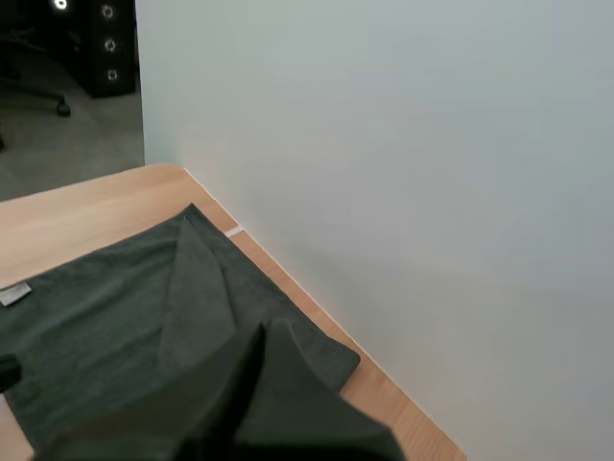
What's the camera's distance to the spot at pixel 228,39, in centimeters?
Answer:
50 cm
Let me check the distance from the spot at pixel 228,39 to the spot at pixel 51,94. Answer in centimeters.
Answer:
168 cm
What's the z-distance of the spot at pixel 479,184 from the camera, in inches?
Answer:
14 in
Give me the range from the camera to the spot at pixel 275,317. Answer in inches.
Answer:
22 in
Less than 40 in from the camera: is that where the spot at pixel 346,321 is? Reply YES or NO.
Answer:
YES
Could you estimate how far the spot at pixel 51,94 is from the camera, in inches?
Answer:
67 in
